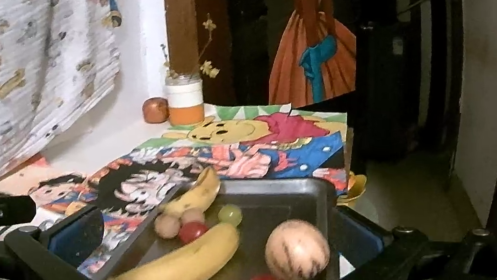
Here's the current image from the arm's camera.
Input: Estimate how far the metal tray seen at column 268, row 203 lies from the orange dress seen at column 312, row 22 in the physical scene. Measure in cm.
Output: around 95.4 centimetres
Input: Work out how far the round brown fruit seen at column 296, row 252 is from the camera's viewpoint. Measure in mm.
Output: around 246 millimetres
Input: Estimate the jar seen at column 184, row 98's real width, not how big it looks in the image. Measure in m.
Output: around 0.076 metres
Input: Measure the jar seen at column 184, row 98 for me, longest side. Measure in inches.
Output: around 4.3 inches
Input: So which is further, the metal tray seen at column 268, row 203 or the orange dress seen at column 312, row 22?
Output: the orange dress
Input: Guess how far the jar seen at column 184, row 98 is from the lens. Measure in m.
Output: around 0.743 metres
